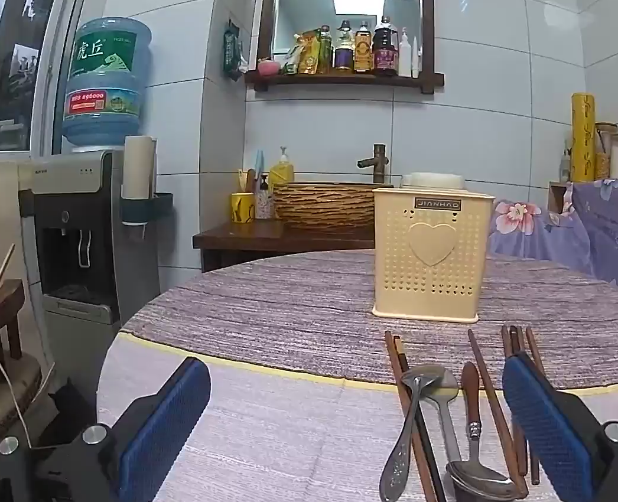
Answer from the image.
i need the depth for the cream holder seen at column 432, row 258
Measure in cm.
It's 39.8 cm away.
what is distance of the point at column 540, row 85 to the camera
Measure in cm.
Depth: 117.7 cm.
Say which is nearer to the lens: the point at column 224, row 39 or the point at column 139, row 30.
The point at column 139, row 30 is closer to the camera.
Between the point at column 488, row 4 and the point at column 250, row 385, what's closest to the camera?
The point at column 250, row 385.
